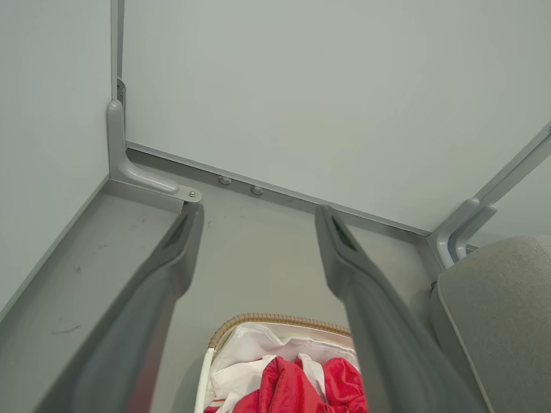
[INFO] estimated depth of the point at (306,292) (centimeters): 67
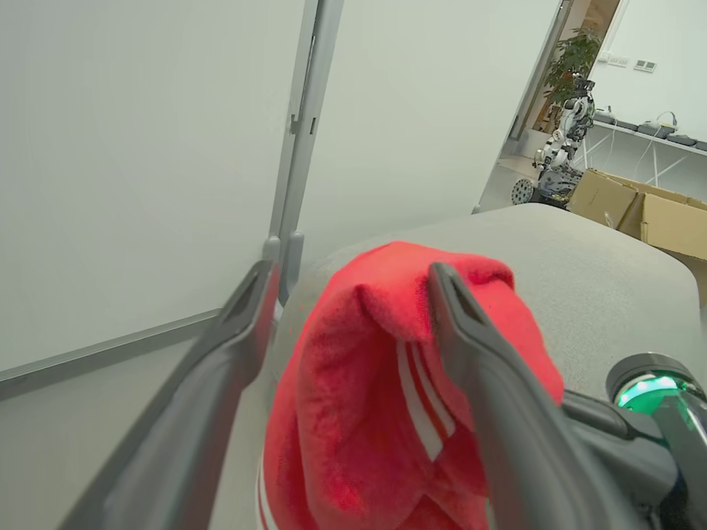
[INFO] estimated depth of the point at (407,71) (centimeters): 88
